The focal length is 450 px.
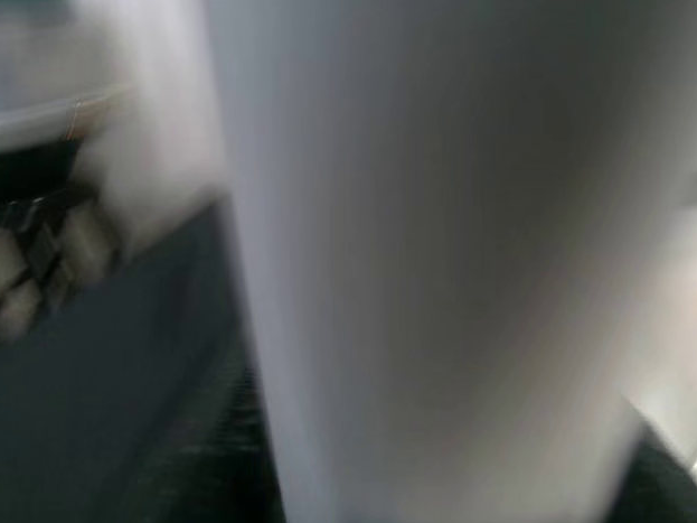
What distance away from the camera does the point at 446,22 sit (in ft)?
0.13

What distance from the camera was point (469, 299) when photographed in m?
0.05

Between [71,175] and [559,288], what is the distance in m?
0.92

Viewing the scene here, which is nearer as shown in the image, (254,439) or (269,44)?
(269,44)

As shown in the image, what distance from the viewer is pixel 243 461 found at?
0.06m

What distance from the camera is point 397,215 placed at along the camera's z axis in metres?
0.05

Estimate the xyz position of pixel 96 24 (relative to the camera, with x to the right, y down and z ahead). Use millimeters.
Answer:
(-428, -403, 767)

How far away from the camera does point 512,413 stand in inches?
2.09

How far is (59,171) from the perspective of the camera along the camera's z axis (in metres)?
0.79

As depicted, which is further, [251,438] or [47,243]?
[47,243]

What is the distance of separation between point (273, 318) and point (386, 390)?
1.7 centimetres

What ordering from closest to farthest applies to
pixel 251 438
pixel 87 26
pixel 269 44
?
pixel 269 44
pixel 251 438
pixel 87 26

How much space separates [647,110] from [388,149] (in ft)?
0.08

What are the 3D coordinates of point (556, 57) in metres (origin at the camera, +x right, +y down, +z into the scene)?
(0.018, -0.018, 0.039)

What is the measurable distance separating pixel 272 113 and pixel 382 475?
4.6 centimetres

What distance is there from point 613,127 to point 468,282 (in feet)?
0.07

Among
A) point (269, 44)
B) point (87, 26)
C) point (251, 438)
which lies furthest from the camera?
point (87, 26)

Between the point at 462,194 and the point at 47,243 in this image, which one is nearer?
the point at 462,194

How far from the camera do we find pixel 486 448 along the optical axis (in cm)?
5.5

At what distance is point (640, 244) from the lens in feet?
0.17

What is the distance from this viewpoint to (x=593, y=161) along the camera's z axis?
43mm

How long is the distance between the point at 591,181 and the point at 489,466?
3.6cm

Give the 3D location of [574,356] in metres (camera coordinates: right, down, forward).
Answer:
(0.026, 0.011, 0.051)
